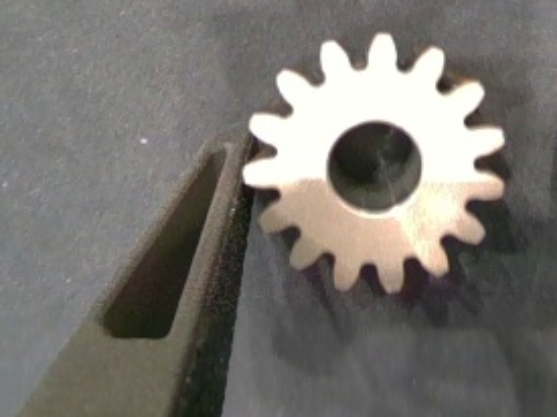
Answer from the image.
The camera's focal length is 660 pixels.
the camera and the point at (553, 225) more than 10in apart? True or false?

false

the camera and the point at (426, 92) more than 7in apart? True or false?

false

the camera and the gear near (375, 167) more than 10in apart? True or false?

false

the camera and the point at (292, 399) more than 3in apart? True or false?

true

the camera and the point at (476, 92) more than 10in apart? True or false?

false

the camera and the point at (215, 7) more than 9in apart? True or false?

false

